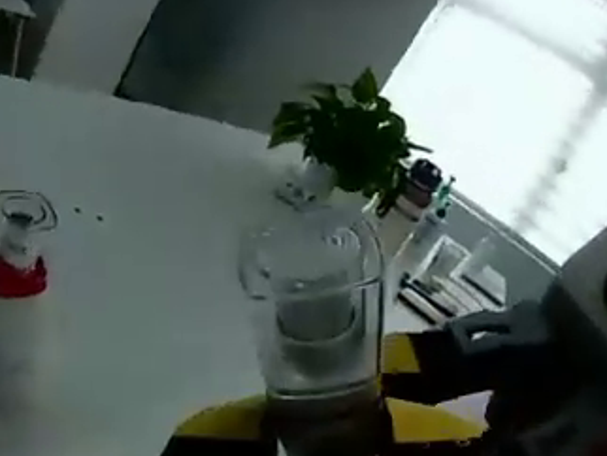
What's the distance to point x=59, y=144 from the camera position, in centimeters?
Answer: 59.1
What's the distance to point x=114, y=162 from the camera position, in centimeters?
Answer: 65.1
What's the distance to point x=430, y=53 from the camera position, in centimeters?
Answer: 219.0
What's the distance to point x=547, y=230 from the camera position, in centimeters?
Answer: 196.4
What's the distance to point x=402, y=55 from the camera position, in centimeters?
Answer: 222.8
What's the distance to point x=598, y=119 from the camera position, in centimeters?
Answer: 176.3
